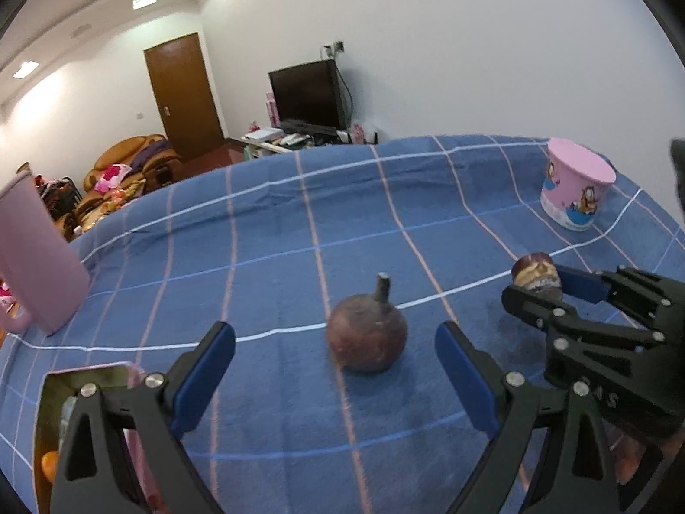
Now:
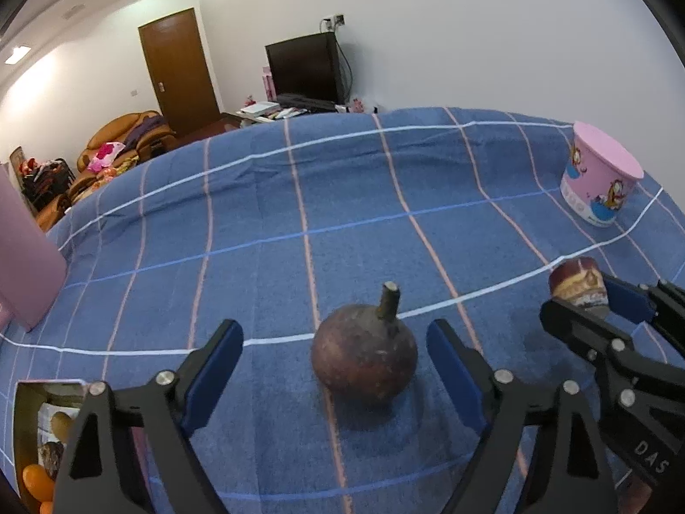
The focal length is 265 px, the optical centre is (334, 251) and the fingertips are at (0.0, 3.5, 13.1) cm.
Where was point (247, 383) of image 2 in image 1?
[273, 362]
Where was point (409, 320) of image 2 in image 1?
[402, 310]
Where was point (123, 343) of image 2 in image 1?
[156, 340]
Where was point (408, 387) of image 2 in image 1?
[403, 355]
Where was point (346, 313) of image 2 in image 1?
[350, 300]
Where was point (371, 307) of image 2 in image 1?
[369, 294]
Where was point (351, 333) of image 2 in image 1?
[354, 311]
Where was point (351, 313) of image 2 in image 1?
[354, 300]
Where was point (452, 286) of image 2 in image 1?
[437, 284]
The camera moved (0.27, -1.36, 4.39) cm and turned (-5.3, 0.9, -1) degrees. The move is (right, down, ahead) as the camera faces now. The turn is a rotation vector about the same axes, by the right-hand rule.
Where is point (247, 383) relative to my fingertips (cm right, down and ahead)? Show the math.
Match in image 1: (273, 362)
Lens distortion: too large to triangulate
Depth ~ 13.1 cm
Right of the camera ~ -4.9 cm
Down from the camera ~ 7.4 cm
From the fingertips = (right, down, depth) - fingertips = (-4.9, 7.4, 13.1) - (0.0, 3.5, 13.1) = (-4.9, 3.9, 0.0) cm
Is that point where the fingertips would close? no
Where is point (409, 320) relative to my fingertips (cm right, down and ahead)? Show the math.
Match in image 1: (402, 310)
Lens distortion: small
With the camera's turn undone = (402, 310) rotated by (5.3, -0.9, 1) degrees = (396, 286)
Shift in y = 286 - 320 = -34 px
Pixels from centre = 286 - 251 = 35 px
Depth = (focal length * move down - pixels from centre * move ahead) / shift = (265 * (-1.36) - 35 * 4.39) / (-34) = (-360.4 - 153.65) / (-34) = -514.05 / (-34) = 15.1 cm
Right of the camera ~ 4.6 cm
Down from the camera ~ 4.1 cm
From the fingertips = (right, down, depth) - fingertips = (4.6, 4.1, 15.1) - (0.0, 3.5, 13.1) = (4.6, 0.6, 2.0) cm
Is that point where the fingertips would close? no
